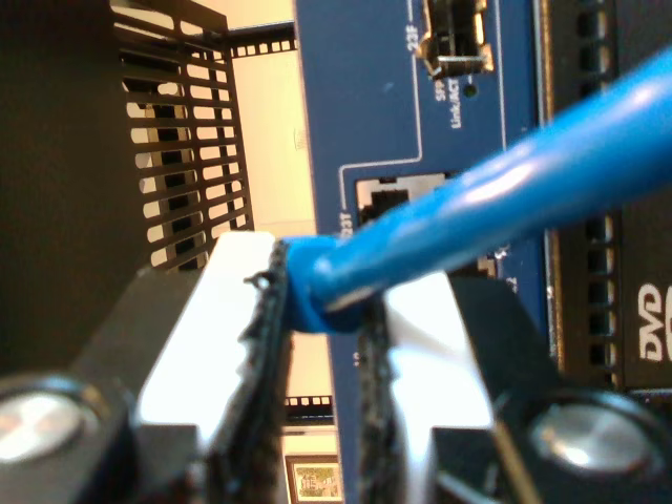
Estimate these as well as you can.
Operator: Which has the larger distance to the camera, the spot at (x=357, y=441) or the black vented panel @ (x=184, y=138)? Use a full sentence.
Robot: Measured from the camera, the farther of the spot at (x=357, y=441) and the black vented panel @ (x=184, y=138) is the black vented panel @ (x=184, y=138).
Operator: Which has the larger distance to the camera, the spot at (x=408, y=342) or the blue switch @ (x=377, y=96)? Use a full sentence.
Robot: Measured from the camera, the farther of the spot at (x=408, y=342) and the blue switch @ (x=377, y=96) is the blue switch @ (x=377, y=96).
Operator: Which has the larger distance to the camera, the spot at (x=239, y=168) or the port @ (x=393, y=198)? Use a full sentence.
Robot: Measured from the camera, the farther of the spot at (x=239, y=168) and the port @ (x=393, y=198) is the spot at (x=239, y=168).
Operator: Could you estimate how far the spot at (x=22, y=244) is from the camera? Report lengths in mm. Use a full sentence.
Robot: The camera sees the spot at (x=22, y=244) at a depth of 263 mm.
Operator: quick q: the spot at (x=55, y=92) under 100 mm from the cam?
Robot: no
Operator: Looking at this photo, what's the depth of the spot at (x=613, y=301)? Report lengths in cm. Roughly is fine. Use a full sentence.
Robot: From where the picture was taken, the spot at (x=613, y=301) is about 11 cm away.
